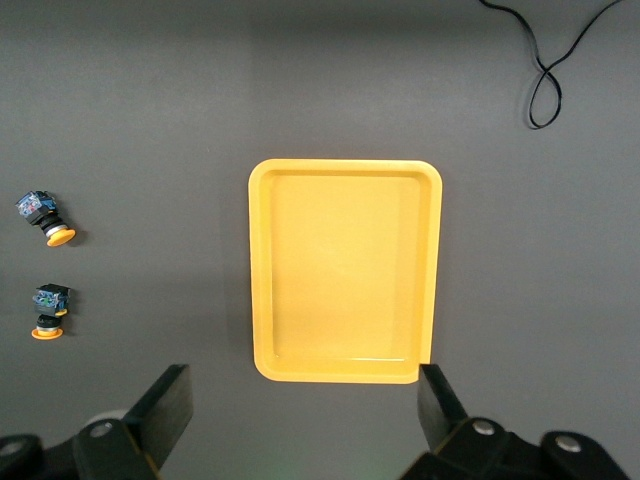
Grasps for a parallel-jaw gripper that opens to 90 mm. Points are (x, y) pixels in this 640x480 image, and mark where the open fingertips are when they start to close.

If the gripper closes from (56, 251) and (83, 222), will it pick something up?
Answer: Yes

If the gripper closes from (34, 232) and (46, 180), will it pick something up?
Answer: Yes

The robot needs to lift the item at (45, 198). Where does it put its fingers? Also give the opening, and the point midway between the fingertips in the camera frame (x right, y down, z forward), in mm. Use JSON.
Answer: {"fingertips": [[37, 235], [67, 195]], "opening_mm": 83, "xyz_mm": [-404, -38, 572]}

